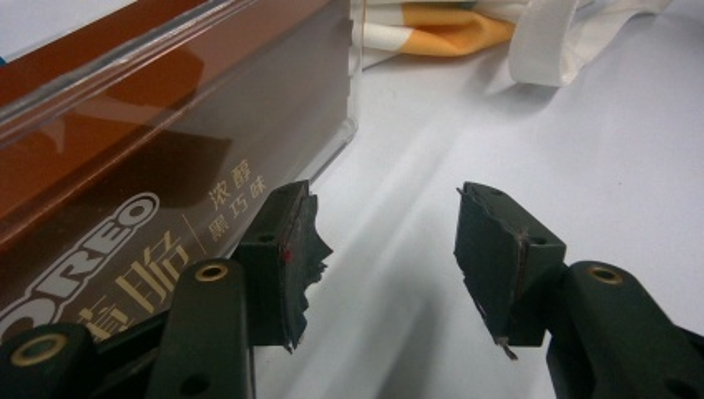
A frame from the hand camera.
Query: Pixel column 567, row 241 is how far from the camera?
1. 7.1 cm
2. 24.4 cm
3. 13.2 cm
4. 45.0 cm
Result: 3
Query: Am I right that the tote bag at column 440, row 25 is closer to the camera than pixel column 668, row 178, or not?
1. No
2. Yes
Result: 1
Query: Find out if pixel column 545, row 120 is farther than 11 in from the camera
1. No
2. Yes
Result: 1
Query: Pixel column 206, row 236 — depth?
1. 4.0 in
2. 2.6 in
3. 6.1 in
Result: 1
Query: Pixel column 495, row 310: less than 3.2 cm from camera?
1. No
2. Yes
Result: 1
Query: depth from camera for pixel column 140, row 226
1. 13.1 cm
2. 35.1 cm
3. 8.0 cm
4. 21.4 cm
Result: 3
